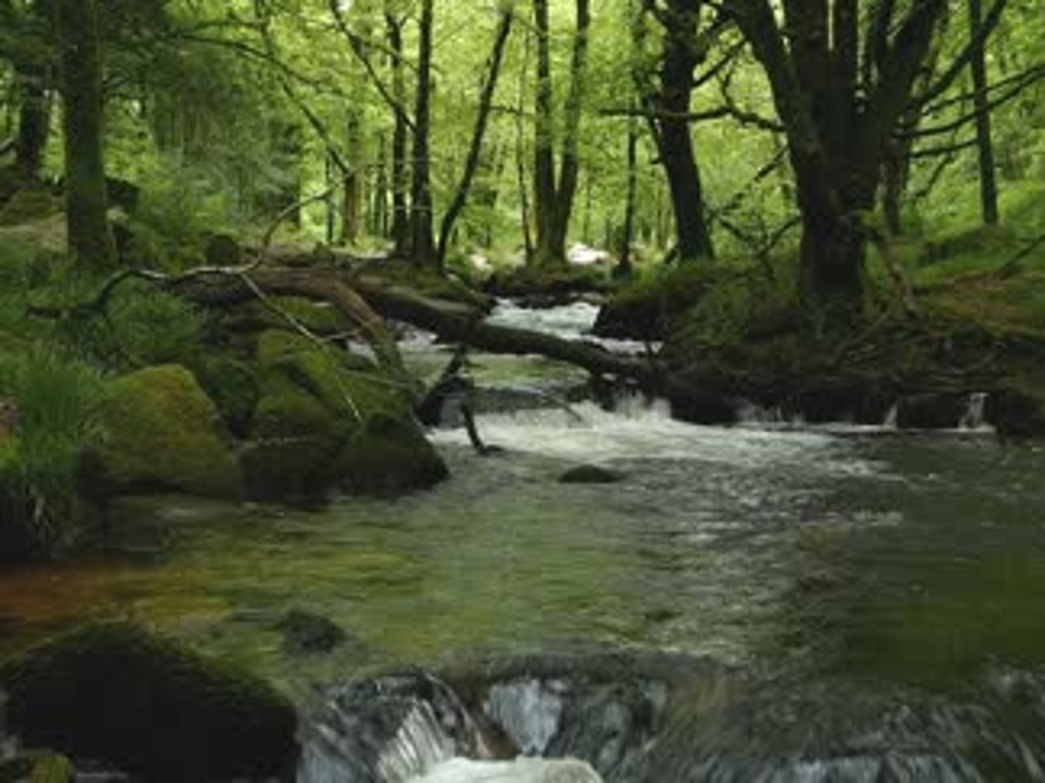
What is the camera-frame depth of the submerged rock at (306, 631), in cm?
602.1
